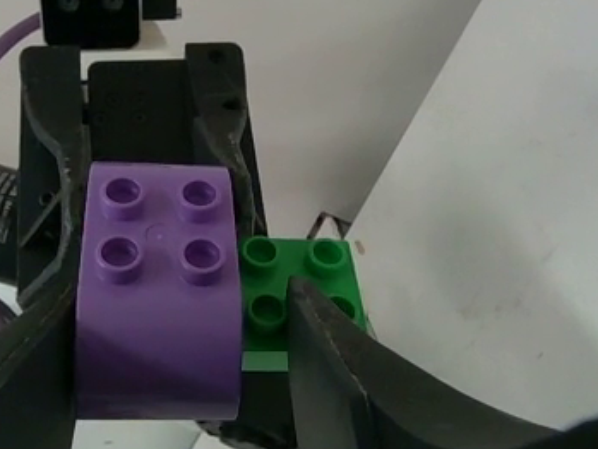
Question: How far are the pincers' tips from the purple lego?
Answer: ~1.9 cm

Question: Estimate how far the green brick sits to the left or right of the gripper tips.
Answer: right: 1.8 cm

Question: How much farther forward along the approach axis is the green brick than the fingertips?
Answer: ~0.7 cm

